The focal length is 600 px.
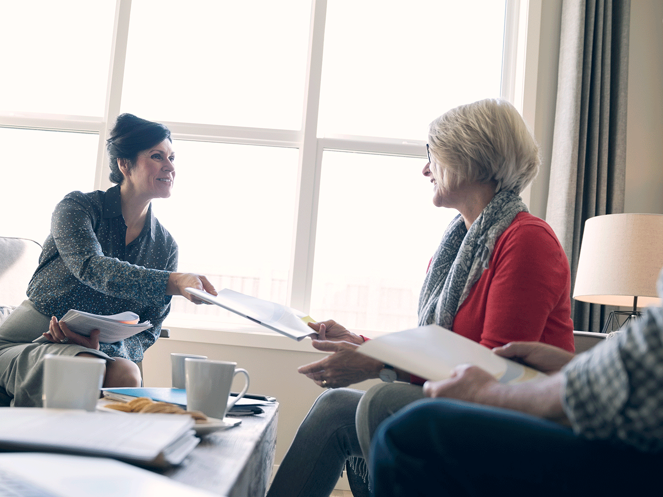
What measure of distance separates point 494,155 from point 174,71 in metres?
2.09

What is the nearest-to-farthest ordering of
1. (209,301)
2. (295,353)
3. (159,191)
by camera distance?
(209,301), (159,191), (295,353)

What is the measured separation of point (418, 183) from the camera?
3.09 m

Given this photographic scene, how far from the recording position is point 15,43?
313 cm

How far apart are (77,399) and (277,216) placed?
224cm

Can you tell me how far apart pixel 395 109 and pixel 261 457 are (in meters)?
2.44

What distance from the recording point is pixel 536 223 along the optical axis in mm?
1400

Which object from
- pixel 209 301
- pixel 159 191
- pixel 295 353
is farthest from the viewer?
pixel 295 353

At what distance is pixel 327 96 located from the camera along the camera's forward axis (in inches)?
123

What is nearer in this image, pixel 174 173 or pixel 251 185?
pixel 174 173

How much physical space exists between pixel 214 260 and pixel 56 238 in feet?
3.68

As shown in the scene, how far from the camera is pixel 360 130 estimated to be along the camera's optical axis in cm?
311

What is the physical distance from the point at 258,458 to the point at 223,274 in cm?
214

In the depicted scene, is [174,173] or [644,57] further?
[644,57]

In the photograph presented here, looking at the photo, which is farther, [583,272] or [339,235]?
[339,235]

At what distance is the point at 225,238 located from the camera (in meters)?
3.02

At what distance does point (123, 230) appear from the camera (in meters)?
2.13

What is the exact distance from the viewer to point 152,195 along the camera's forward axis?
219cm

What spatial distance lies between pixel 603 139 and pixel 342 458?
2.15 m

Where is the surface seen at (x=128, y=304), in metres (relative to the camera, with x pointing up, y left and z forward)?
(-0.19, 0.68, 1.99)

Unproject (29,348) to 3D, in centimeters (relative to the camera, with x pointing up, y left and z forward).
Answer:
(-29, 87, 169)

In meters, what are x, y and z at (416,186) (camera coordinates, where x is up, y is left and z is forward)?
(0.31, -0.42, 3.09)

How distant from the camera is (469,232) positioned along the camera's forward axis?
1.52 metres
